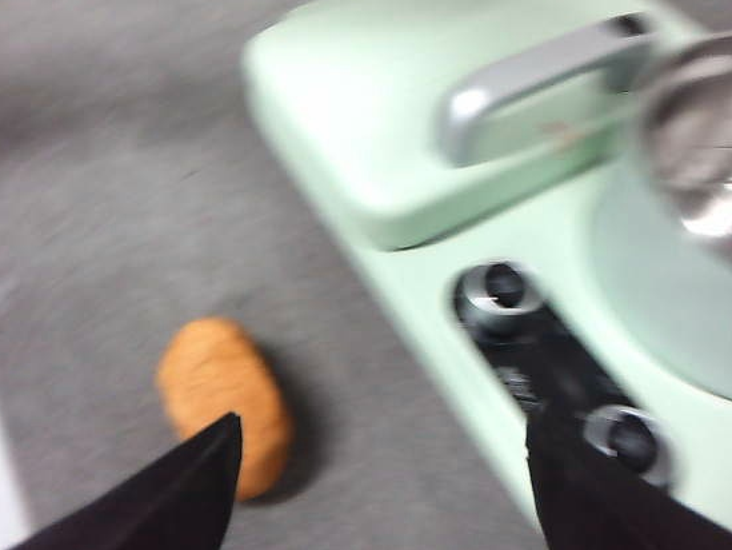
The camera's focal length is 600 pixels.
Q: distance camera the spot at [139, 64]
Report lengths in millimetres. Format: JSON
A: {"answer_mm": 469}
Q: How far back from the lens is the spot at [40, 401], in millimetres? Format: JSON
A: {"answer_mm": 326}
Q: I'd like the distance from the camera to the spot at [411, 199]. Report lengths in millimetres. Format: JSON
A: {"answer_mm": 295}
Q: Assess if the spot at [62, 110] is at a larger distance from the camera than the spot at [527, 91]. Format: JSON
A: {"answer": true}
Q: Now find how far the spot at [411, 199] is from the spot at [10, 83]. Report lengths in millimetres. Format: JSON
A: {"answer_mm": 344}
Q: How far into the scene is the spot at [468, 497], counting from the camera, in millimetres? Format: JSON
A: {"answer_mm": 298}
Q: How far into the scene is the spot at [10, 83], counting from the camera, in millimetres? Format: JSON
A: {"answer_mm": 456}
